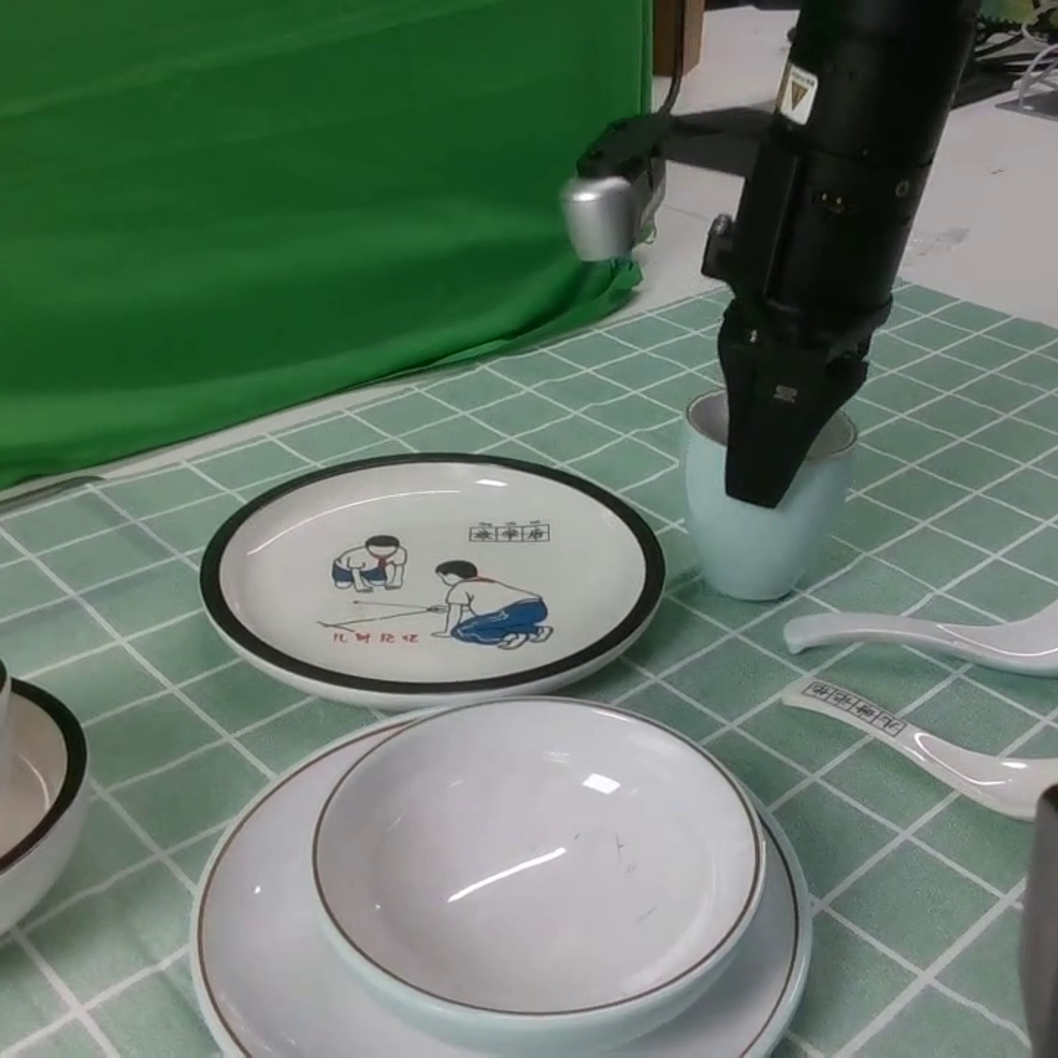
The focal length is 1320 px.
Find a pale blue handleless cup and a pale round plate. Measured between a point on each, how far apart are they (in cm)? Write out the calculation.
Pale blue handleless cup: pixel (760, 541), depth ≈ 56.1 cm
Pale round plate: pixel (426, 578), depth ≈ 57.5 cm
Offset in the image plane ≈ 14.4 cm
Depth offset = 57.5 − 56.1 = 1.4 cm
Distance = √(offset in the image plane² + depth offset²) = √(14.4² + 1.4²) = 14.5 cm
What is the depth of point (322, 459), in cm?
67.4
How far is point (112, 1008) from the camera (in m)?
0.38
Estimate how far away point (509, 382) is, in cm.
77.0
